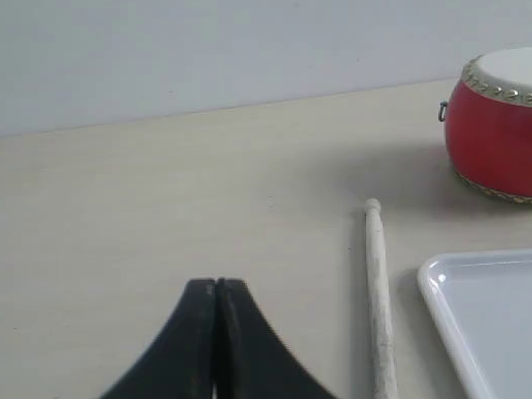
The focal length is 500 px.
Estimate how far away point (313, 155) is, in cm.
54.5
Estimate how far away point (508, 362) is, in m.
0.31
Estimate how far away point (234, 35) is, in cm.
62.2
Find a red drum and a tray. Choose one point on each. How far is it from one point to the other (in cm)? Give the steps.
Red drum: pixel (501, 124), depth ≈ 39.9 cm
Tray: pixel (477, 342), depth ≈ 32.1 cm
Difference in the image plane ≈ 15.9 cm
Depth difference = 39.9 - 32.1 = 7.8 cm
Total distance = √(difference in the image plane² + depth difference²) = √(15.9² + 7.8²) = 17.7 cm
